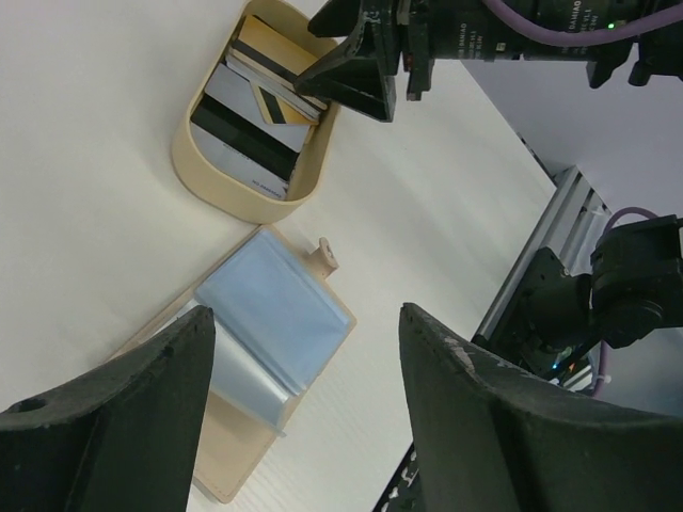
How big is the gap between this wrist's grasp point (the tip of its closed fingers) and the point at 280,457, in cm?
17.4

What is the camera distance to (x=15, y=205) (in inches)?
9.65

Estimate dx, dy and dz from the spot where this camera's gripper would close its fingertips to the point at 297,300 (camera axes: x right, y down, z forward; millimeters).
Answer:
(-20, 12, 175)

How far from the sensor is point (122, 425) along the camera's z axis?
73 millimetres

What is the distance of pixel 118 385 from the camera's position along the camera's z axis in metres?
0.081

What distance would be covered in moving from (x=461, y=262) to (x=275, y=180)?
0.208 metres

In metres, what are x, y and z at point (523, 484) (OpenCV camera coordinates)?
(0.025, 0.031, 0.064)

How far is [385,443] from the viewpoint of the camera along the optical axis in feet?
1.090

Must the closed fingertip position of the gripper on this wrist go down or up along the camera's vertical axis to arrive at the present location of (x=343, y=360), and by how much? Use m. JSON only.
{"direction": "down", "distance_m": 0.057}

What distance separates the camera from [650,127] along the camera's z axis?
24.10 inches

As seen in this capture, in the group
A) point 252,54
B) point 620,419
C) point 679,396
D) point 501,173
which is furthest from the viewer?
point 679,396

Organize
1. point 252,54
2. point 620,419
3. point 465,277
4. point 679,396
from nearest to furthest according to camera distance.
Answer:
point 620,419
point 252,54
point 465,277
point 679,396

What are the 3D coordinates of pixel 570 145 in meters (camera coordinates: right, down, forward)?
(0.324, -0.157, 0.675)

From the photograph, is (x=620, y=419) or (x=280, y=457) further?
(x=280, y=457)

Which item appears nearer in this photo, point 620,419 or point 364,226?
point 620,419

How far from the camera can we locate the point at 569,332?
43.2cm

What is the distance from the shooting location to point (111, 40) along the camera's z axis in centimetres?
31.8

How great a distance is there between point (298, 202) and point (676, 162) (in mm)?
563

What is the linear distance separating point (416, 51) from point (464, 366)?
0.761 feet

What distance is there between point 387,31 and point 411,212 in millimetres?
209

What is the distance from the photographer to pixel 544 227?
22.43 inches

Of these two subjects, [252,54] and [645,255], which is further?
[645,255]

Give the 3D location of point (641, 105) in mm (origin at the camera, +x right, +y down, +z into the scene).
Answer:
(378, -191, 603)

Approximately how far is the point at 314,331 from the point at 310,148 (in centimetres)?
14.5

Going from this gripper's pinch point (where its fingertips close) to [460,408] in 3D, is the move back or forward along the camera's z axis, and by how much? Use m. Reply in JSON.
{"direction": "back", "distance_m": 0.060}

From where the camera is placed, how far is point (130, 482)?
7.6 cm

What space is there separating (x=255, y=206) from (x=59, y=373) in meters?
0.151
